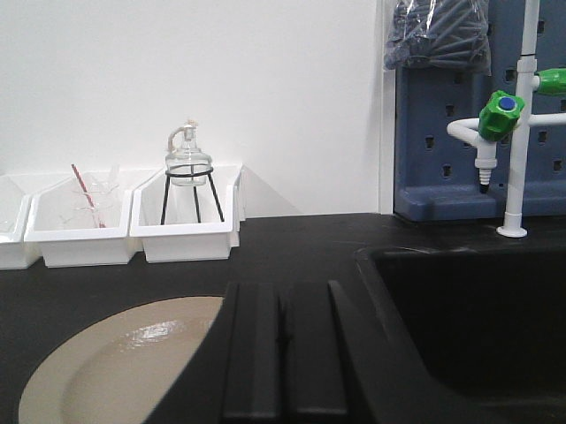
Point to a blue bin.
The camera can't see the blue bin from here.
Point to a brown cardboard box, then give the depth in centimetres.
The camera can't see the brown cardboard box from here.
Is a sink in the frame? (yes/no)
yes
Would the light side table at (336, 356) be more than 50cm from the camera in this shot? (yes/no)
I can't find the light side table in this picture.
